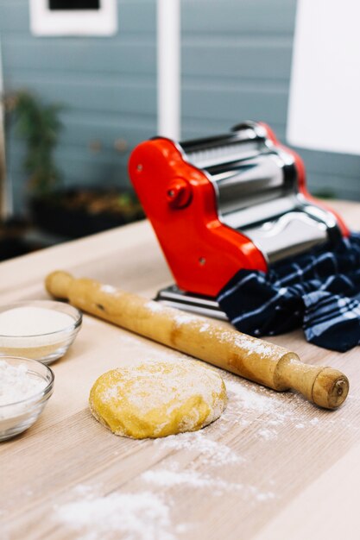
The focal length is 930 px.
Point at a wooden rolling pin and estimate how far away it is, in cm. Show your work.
Pixel: (204, 341)
Edges: (46, 281), (346, 395)
Apparent size = √((346 − 46)² + (395 − 281)²) = 321 px
True size ≈ 33.8 cm
Distance = focal length × true size / apparent size = 930 × 33.8 / 321 = 97.9 cm
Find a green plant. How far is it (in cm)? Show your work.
Pixel: (38, 140)
Edges: (28, 92), (47, 193)
Apparent size = √((47 − 28)² + (193 − 92)²) = 103 px
True size ≈ 27.5 cm
Distance = focal length × true size / apparent size = 930 × 27.5 / 103 = 248.3 cm
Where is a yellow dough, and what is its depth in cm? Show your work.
Pixel: (158, 398)
Edges: (89, 402), (225, 393)
Apparent size = √((225 − 89)² + (402 − 393)²) = 136 px
True size ≈ 12.9 cm
Distance = focal length × true size / apparent size = 930 × 12.9 / 136 = 88.2 cm
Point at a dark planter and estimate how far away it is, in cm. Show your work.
Pixel: (84, 211)
Edges: (31, 214), (141, 208)
Apparent size = √((141 − 31)² + (214 − 208)²) = 110 px
True size ≈ 27.5 cm
Distance = focal length × true size / apparent size = 930 × 27.5 / 110 = 232.5 cm
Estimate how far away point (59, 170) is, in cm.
259.4
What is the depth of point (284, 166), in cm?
120.3
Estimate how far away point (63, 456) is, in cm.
83.7
